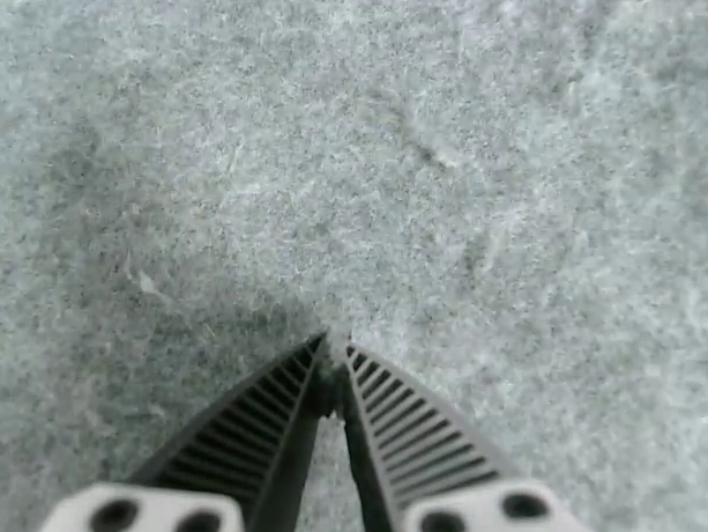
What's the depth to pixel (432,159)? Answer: Somewhere near 0.153m.
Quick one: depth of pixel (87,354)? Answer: 0.150m or so.
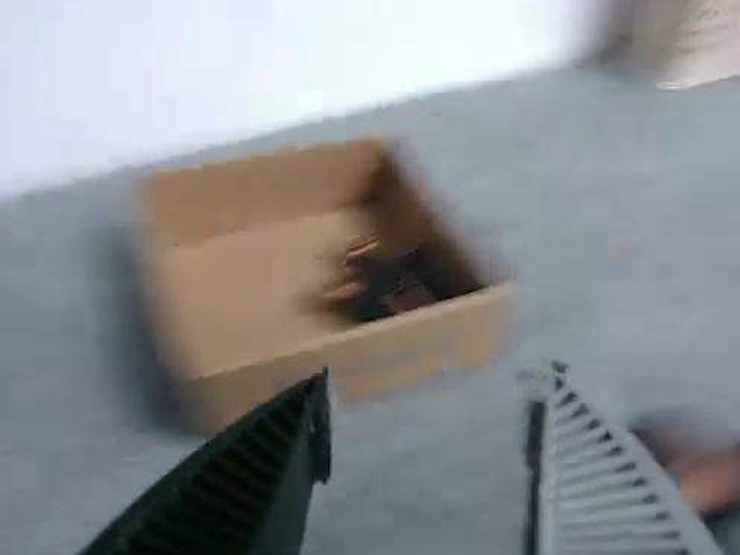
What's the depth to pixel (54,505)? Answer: Somewhere near 0.285m.
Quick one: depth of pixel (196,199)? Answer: 0.391m or so.
